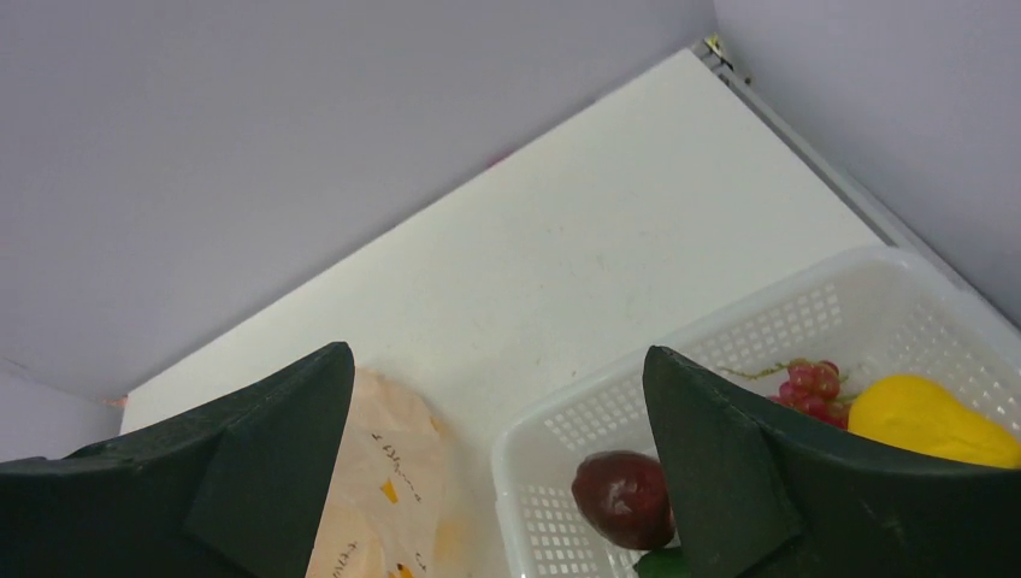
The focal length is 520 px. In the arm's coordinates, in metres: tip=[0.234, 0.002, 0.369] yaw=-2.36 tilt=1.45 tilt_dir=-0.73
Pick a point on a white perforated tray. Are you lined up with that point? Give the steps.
White perforated tray: at (771, 332)
Where the gripper would land if lowered vertically: (706, 523)
Error right in the picture ~ 0.084 m
Error up in the picture ~ 0.123 m
Picture right, in the arm's axes = (cos(yaw), sin(yaw)) = (cos(-2.36), sin(-2.36)) = (-0.710, -0.704)
Picture up, in the arm's axes = (-sin(yaw), cos(yaw)) = (0.704, -0.710)
Move = error right * picture right + error up * picture up = 0.084 * (-0.710, -0.704) + 0.123 * (0.704, -0.710) = (0.027, -0.146) m
Goal = tip + move = (0.234, 0.002) + (0.027, -0.146) = (0.261, -0.144) m
Distance to move = sqrt(0.027**2 + (-0.146)**2) = 0.148 m
Lined up (within 0.02 m)? 0.148 >= 0.02, so no
